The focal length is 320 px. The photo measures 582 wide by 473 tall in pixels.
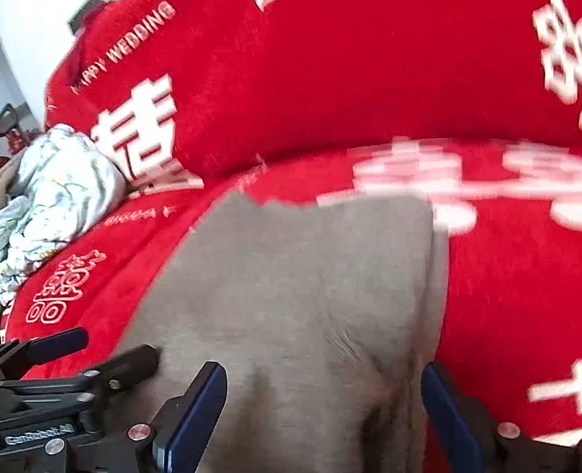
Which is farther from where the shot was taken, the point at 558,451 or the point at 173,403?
the point at 173,403

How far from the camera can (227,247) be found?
9.78 inches

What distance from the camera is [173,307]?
206 millimetres

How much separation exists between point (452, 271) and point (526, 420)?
0.113m

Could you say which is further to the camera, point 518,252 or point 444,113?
point 444,113

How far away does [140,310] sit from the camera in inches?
8.52

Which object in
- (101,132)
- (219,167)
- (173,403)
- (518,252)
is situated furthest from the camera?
(101,132)

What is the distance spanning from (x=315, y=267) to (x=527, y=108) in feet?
1.204

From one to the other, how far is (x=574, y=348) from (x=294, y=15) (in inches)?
20.24

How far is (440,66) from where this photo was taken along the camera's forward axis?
0.341 m

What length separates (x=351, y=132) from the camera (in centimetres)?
45.8

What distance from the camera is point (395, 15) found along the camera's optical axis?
34.2 cm

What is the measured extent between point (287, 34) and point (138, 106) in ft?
1.337

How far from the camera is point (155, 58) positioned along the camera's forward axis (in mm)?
586

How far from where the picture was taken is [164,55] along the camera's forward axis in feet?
1.883

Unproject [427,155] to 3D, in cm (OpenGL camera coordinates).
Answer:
(17.6, 11.3, -38.9)

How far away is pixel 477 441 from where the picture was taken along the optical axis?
0.057 meters

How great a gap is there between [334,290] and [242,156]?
443mm

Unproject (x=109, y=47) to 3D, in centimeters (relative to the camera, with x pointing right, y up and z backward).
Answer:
(-46.2, 49.3, -61.0)

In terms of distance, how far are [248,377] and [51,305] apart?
50.2 centimetres

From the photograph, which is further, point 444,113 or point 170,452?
point 444,113

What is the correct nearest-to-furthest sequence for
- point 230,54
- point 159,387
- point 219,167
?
point 159,387, point 230,54, point 219,167

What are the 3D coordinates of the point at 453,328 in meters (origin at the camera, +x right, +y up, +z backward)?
(0.093, -0.051, -0.162)
